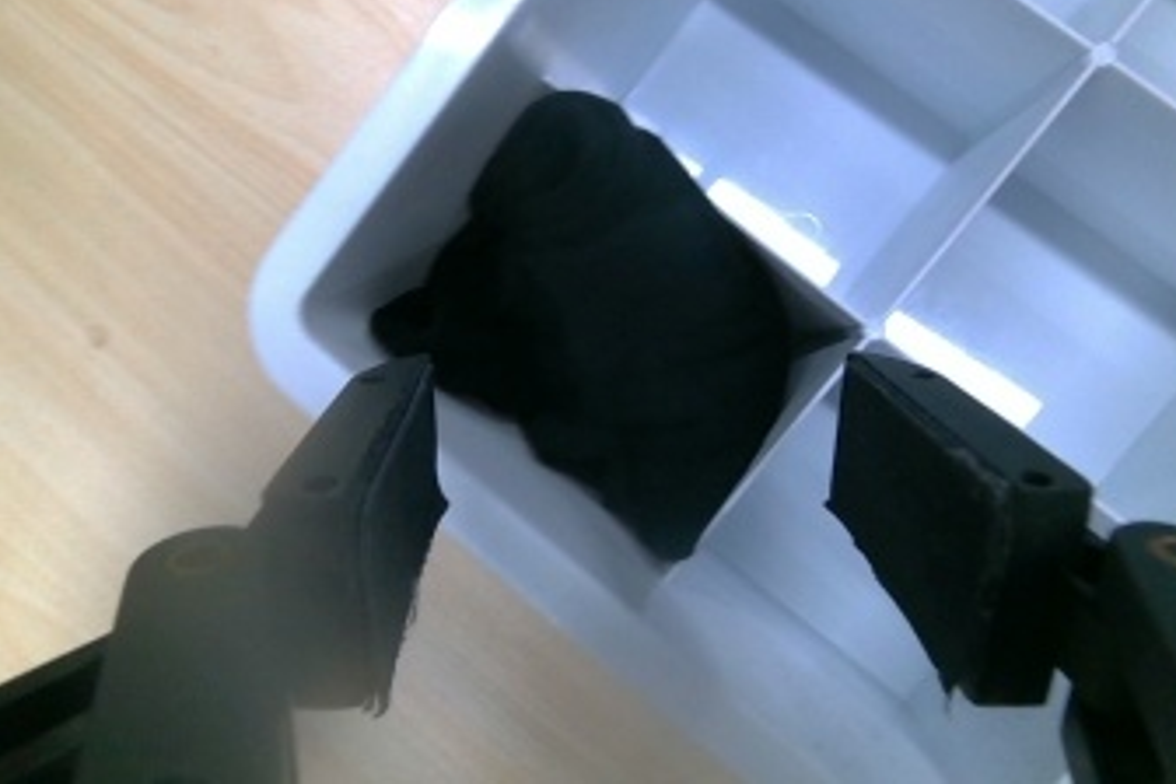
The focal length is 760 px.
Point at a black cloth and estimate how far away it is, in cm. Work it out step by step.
Pixel: (593, 316)
Edge pixels: (470, 203), (765, 428)
Size in pixels = √((765 - 470)² + (428 - 203)²) = 371 px
Physical size ≈ 7.0 cm
Distance from the camera = focal length × physical size / size in pixels = 760 × 7.0 / 371 = 14.3 cm
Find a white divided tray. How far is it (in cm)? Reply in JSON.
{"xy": [943, 120], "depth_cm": 17.8}
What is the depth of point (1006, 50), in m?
0.141
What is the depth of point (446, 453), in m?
0.106
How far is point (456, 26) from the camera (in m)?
0.111
